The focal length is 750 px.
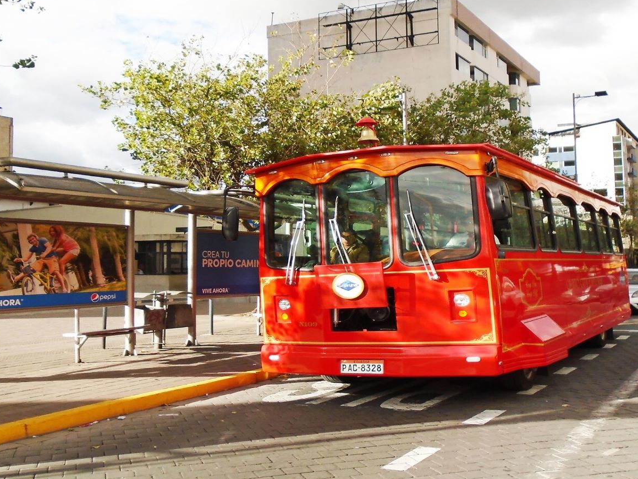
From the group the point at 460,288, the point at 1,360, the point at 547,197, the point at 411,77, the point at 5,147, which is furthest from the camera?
the point at 5,147

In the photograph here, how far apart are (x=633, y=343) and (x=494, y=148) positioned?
8072 millimetres

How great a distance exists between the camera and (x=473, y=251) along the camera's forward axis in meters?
8.00

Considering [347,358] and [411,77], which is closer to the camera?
[347,358]

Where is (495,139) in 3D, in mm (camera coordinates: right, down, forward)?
(6594, -3746, 27769)

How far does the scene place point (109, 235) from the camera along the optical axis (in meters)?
12.7

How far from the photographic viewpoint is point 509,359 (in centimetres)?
807

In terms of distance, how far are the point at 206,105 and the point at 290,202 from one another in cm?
993

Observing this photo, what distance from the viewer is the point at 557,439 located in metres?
6.78

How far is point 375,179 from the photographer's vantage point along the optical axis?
28.2ft

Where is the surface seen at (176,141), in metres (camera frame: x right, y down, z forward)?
(-3.59, -2.47, 18.91)

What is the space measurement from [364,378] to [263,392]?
1.49 metres

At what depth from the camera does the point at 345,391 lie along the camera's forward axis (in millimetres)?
9692

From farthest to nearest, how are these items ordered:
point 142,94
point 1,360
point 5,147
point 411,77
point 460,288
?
1. point 5,147
2. point 411,77
3. point 142,94
4. point 1,360
5. point 460,288

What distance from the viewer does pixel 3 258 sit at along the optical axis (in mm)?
10872

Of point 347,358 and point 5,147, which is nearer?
point 347,358

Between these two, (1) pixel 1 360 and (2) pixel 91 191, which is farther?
(1) pixel 1 360

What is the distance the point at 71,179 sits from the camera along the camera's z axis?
10474 mm

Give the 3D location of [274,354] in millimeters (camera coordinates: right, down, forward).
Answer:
(-533, 1374, 9032)

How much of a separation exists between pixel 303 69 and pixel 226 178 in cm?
391

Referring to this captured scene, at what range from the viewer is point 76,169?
10.1m

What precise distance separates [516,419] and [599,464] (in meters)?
1.87

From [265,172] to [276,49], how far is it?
137ft
